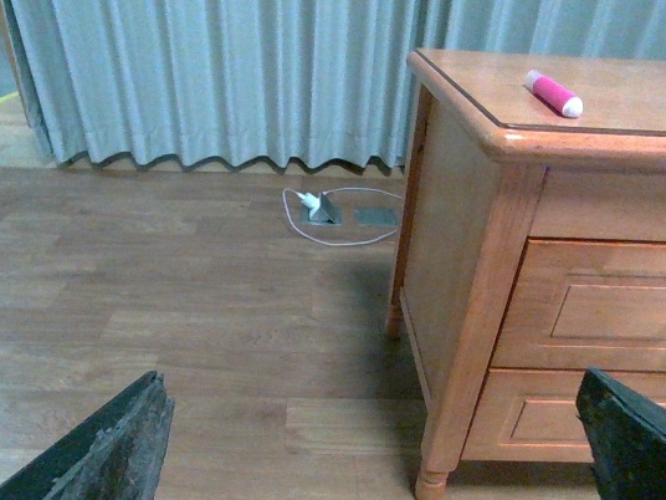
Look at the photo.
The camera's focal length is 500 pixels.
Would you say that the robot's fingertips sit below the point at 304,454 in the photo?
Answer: No.
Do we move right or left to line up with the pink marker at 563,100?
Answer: From what I can see, right.
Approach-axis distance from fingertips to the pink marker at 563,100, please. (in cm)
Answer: 34.5 centimetres in the pointing direction.
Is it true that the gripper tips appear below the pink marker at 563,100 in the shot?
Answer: Yes.
